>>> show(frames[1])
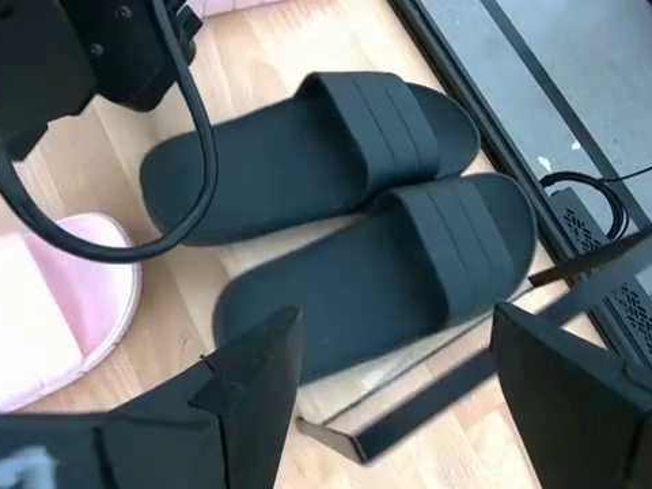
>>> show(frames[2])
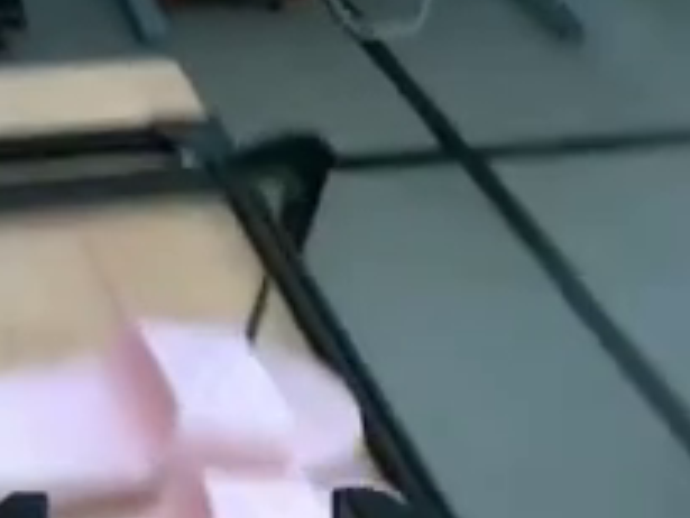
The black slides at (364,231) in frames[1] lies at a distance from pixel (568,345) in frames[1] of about 22 centimeters.
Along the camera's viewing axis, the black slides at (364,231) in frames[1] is 29 centimeters out.
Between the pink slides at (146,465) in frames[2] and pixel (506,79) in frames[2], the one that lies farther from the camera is pixel (506,79) in frames[2].
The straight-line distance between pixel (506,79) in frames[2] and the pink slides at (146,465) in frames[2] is 257 centimeters.
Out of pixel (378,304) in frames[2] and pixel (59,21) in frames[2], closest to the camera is pixel (378,304) in frames[2].
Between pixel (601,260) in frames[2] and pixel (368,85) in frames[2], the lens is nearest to pixel (601,260) in frames[2].
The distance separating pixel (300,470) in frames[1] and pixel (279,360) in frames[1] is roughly 26 centimeters.
